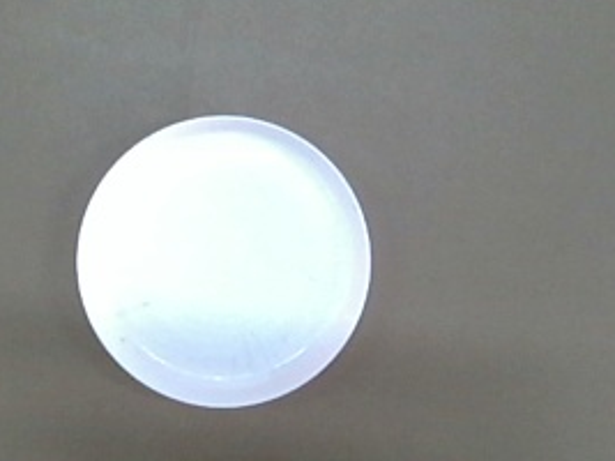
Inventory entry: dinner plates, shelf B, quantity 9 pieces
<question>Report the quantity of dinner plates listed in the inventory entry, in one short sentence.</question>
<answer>The entry lists 9 pieces.</answer>
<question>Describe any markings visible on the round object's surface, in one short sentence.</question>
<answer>There are a couple of small, faint dark specks near its lower left side.</answer>
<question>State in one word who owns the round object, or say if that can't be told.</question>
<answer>Unknown</answer>
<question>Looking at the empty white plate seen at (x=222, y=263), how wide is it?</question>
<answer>18.6 cm</answer>
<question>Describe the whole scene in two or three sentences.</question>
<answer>A round white plate with a raised rim lies on a plain brownish-grey surface, left of the centre of the view. The plate is empty and its middle looks very bright, almost washed out. Nothing else is on the surface around it.</answer>
